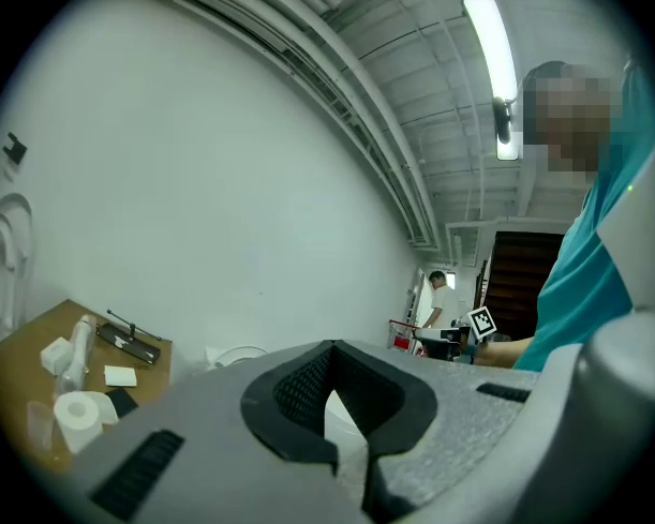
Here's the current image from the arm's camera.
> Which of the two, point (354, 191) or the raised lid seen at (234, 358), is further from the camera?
point (354, 191)
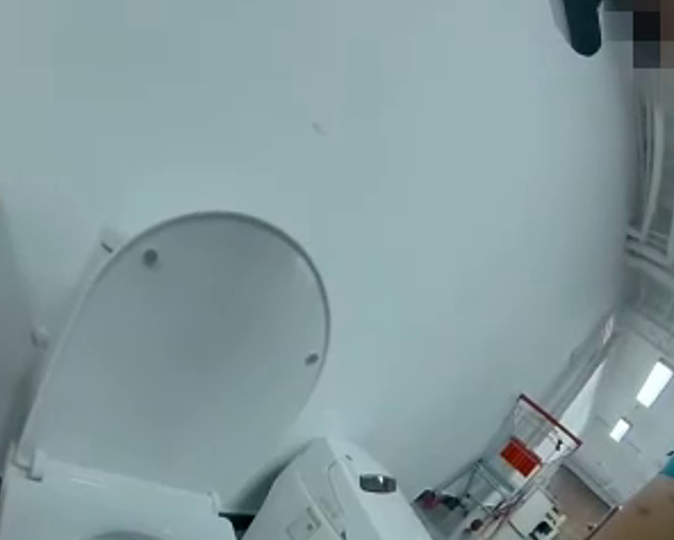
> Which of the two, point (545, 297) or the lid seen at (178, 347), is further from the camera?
point (545, 297)
